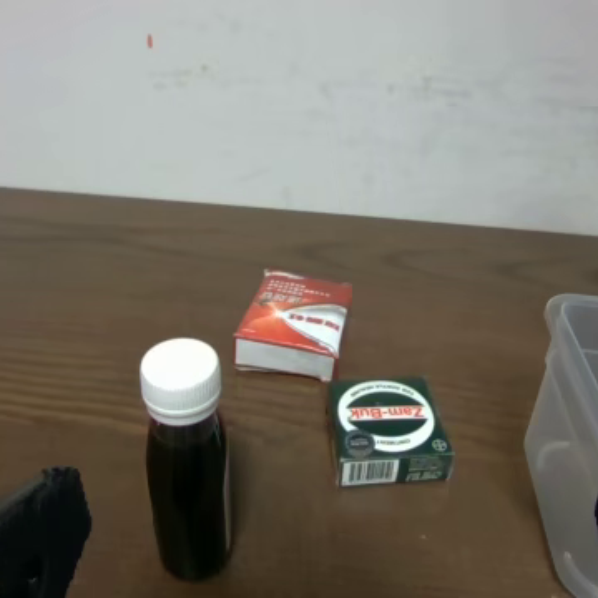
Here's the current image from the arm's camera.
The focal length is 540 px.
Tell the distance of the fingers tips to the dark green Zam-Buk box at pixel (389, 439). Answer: 20.7 cm
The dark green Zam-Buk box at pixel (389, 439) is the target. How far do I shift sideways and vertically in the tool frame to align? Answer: 3.3 cm right and 12.6 cm down
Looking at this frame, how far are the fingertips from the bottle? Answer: 12.7 cm
